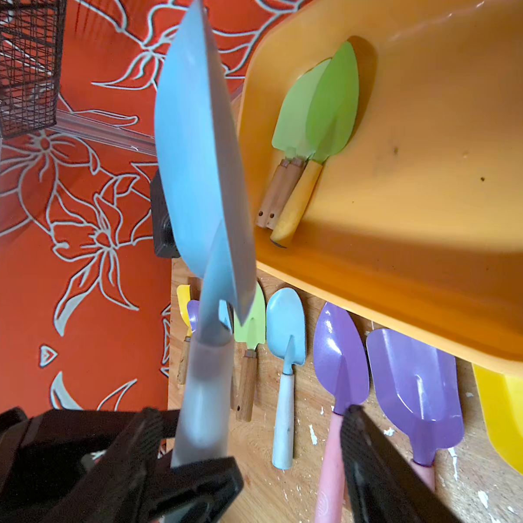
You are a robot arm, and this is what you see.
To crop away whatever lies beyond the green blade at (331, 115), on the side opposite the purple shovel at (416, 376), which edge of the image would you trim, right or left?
Left
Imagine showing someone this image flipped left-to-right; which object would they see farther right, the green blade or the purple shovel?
The green blade
